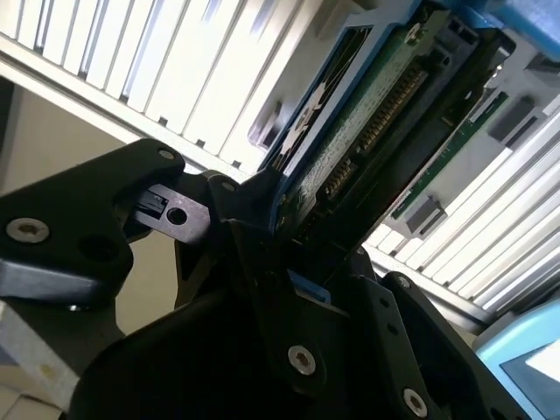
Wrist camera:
Along the camera's viewing axis, how much farther is point (x=276, y=69) than point (x=62, y=184)? Reply in plain English.
It's 8.7 in farther away.
From where the camera is, is point (x=311, y=284) the more distant one compared to point (x=255, y=142)? True or false?
false
How far are point (x=64, y=38) and point (x=255, y=142) from each other? Reply in plain English.
They're about 7.6 in apart.
